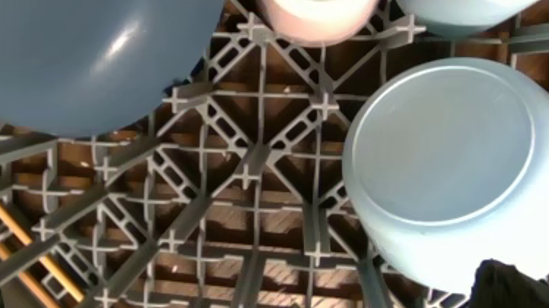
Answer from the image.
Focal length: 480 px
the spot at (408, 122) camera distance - 240 mm
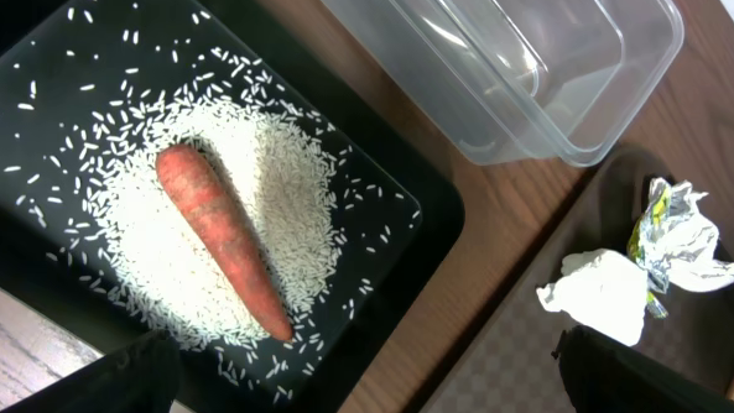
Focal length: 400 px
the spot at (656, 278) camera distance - 328 mm
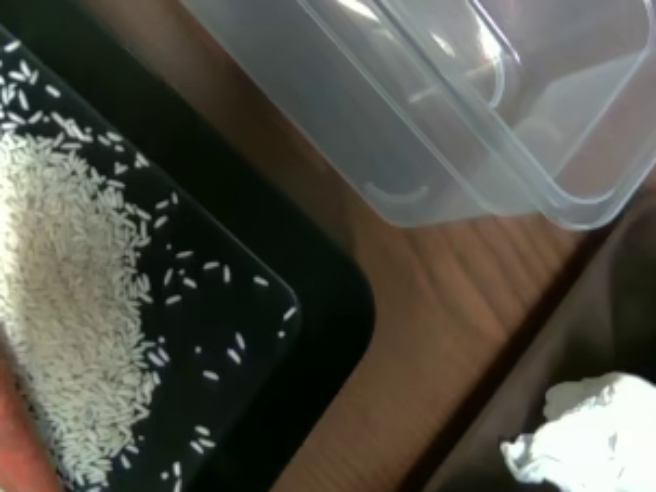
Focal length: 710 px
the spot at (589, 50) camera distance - 322 mm
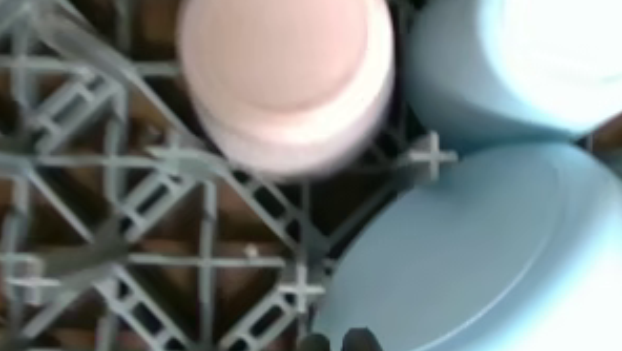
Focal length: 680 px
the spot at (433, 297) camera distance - 174 mm
